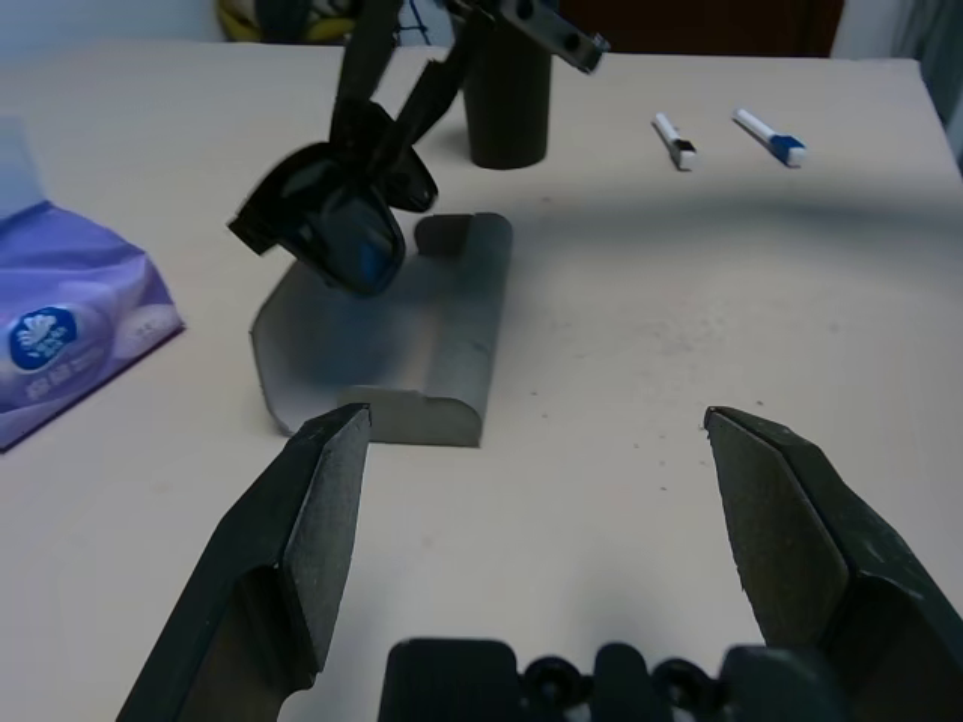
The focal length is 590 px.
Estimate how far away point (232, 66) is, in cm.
78.0
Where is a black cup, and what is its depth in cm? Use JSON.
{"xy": [503, 106], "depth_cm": 40.6}
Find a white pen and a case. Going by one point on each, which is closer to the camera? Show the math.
White pen: at (673, 139), depth ~ 44.1 cm
Case: at (384, 354), depth ~ 27.0 cm
Depths: 27.0 < 44.1
Closer: case
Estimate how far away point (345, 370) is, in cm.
26.2
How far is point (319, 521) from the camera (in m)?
0.089
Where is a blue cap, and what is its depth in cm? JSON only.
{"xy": [789, 151], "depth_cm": 40.4}
